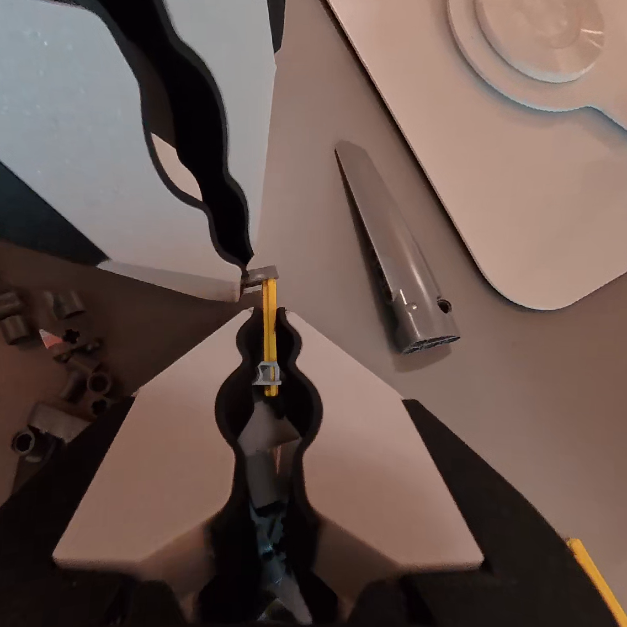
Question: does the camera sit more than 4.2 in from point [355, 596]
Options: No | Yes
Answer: No

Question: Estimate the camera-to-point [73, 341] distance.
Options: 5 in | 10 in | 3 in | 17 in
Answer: 5 in

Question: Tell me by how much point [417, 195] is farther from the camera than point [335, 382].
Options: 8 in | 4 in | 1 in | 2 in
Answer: 4 in

